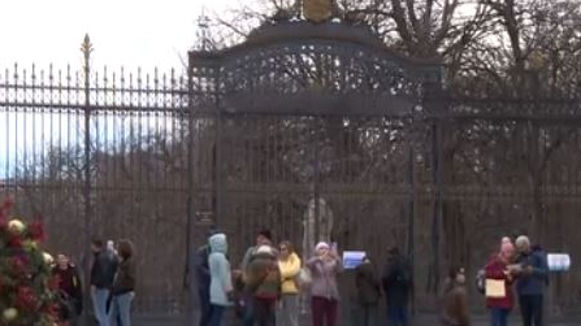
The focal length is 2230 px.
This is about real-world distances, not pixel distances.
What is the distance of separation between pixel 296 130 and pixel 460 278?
15.6 feet

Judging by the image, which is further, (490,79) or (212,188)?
(490,79)

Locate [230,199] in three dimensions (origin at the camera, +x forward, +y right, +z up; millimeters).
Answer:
(29478, -790, -481)

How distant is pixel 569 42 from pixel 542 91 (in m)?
12.6

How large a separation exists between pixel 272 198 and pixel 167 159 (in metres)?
1.50

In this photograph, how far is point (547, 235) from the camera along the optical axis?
30863mm

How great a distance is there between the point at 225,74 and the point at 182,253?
2449mm

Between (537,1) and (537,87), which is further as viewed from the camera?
(537,1)

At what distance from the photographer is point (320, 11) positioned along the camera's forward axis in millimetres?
30085

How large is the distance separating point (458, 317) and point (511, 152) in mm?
6716

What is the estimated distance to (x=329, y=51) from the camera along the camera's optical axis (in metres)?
30.0

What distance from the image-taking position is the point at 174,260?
29452 millimetres

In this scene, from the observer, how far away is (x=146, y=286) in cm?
2933

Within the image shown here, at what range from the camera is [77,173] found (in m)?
28.7

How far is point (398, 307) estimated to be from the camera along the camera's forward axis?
29.3 metres

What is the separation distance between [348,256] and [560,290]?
332cm

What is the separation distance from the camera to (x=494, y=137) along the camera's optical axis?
102 ft

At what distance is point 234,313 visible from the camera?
28987mm

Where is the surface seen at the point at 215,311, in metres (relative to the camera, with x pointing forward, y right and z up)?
(27.43, -0.93, -1.82)

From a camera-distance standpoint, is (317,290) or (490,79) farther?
(490,79)

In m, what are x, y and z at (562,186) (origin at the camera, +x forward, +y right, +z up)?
(30.69, 3.75, -0.32)
